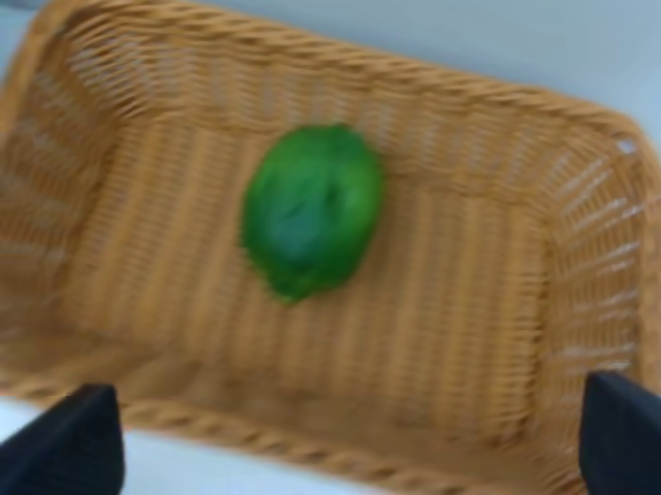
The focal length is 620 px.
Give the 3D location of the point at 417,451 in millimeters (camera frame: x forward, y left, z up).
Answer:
(263, -37, -84)

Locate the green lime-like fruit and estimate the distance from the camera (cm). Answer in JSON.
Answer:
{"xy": [309, 210], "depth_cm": 26.1}

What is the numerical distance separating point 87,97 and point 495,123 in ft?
0.65

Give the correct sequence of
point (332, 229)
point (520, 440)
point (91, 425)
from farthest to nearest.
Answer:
point (520, 440) → point (332, 229) → point (91, 425)

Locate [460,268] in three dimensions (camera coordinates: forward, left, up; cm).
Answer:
(32.5, -6.8, -0.9)

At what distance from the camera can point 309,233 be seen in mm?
260

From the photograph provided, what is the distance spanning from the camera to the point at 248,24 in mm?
295

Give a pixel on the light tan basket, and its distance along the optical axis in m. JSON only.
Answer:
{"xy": [486, 103], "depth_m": 0.298}

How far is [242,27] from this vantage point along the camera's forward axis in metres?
0.29

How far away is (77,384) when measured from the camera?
9.40 inches

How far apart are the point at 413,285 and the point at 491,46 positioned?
121mm

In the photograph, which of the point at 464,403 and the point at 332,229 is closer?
the point at 332,229

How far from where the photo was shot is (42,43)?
279mm

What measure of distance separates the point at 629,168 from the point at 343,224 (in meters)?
0.14

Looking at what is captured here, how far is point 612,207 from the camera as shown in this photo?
300 millimetres

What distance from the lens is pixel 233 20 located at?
0.29m

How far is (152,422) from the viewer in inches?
9.13

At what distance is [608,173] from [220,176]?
0.637ft

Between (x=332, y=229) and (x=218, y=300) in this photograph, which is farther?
(x=218, y=300)
